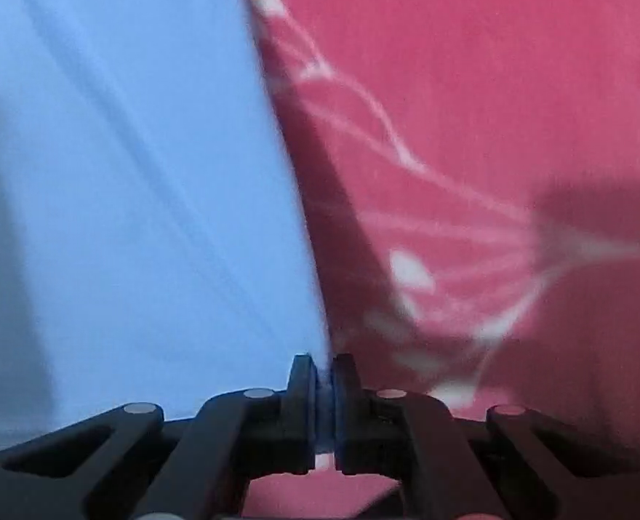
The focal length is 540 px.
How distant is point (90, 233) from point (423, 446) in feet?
0.462

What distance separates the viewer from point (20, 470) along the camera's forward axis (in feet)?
0.228

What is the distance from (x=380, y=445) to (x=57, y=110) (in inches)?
6.67

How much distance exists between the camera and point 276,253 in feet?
0.486

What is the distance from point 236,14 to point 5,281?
13.6cm

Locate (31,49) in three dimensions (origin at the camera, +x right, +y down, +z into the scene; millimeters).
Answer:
(-120, -88, 191)

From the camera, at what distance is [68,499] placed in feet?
0.195

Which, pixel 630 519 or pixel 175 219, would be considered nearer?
pixel 630 519

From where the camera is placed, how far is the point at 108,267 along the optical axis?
0.172 meters

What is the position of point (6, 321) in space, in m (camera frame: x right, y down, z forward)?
(-0.126, 0.024, 0.190)

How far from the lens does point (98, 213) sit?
0.574 ft

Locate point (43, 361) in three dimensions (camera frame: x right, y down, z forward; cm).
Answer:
(-10.4, 3.7, 18.2)

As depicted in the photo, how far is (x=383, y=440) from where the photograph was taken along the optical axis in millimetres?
91

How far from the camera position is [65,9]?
0.610 feet

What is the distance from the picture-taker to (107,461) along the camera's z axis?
0.230 ft

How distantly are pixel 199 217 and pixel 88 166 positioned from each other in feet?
0.182

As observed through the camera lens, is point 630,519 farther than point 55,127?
No

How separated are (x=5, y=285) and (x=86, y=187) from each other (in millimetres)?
58

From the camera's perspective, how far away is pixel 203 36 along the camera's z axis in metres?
0.160

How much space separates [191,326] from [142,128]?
0.067 m
